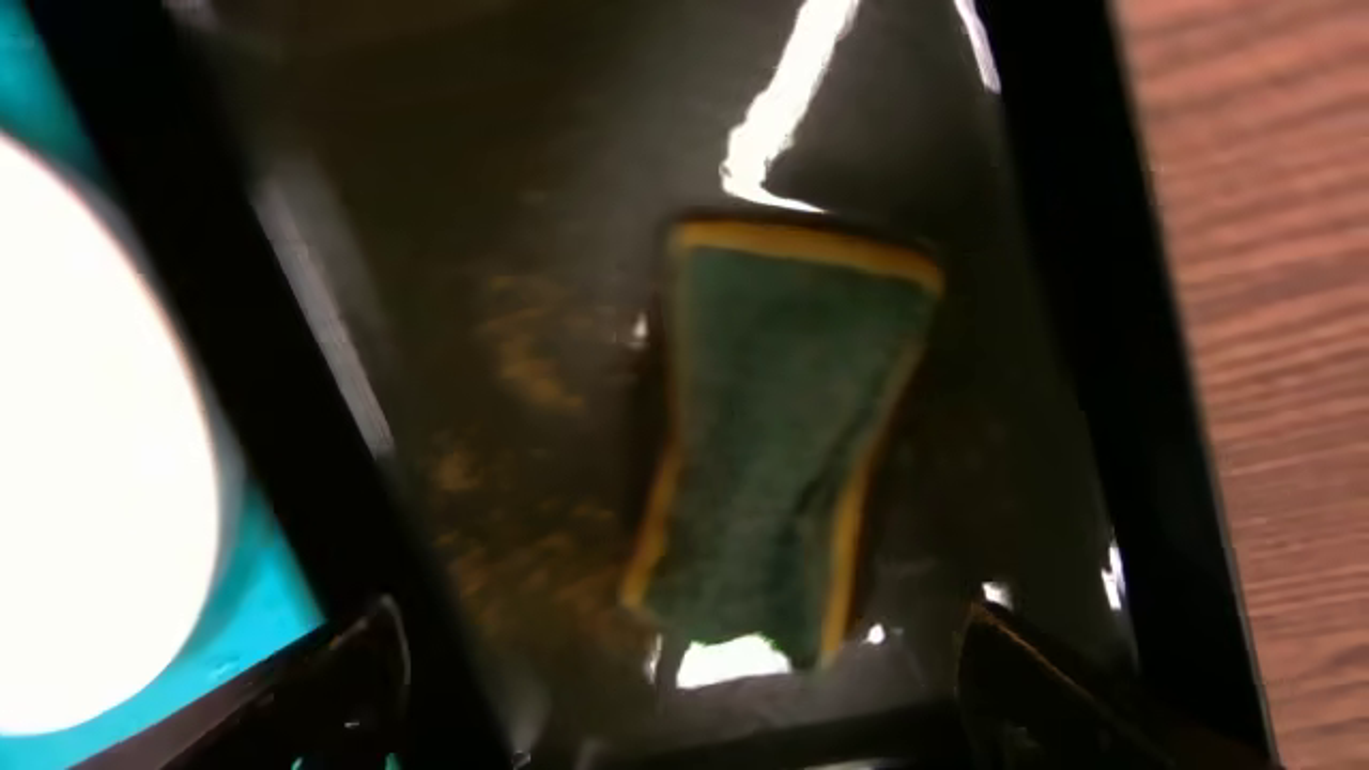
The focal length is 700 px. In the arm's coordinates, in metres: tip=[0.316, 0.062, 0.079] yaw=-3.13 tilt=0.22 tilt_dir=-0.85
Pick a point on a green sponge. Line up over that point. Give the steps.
Green sponge: pixel (775, 437)
Going straight down, the gripper lands at: (718, 473)
Gap right in the picture ≈ 0.012 m
Gap up in the picture ≈ 0.009 m
Picture right, in the arm's axes = (cos(yaw), sin(yaw)) = (cos(-3.13), sin(-3.13)) = (-1.000, -0.012)
Picture up, in the arm's axes = (-sin(yaw), cos(yaw)) = (0.012, -1.000)
Move = gap right · picture right + gap up · picture up = 0.012 · (-1.000, -0.012) + 0.009 · (0.012, -1.000) = (-0.012, -0.009) m
Goal = tip + move = (0.316, 0.062) + (-0.012, -0.009) = (0.304, 0.053) m
Distance to move = √((-0.012)² + (-0.009)²) = 0.015 m
Lined up before the move (within 0.02 m)? 0.015 < 0.02, so yes
